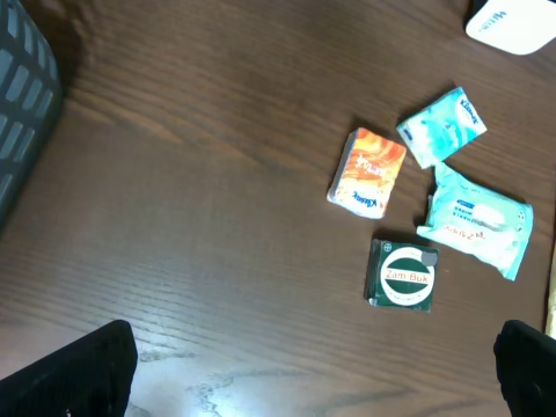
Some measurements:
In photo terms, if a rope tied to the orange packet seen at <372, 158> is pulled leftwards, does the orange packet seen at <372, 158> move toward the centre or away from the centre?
Toward the centre
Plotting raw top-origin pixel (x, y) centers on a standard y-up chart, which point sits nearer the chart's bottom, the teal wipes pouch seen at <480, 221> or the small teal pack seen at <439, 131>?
The small teal pack
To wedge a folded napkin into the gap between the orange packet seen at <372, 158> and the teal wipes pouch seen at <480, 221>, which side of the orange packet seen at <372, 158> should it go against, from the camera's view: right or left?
Right
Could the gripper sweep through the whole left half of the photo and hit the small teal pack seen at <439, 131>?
No
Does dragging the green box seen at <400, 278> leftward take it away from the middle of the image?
No
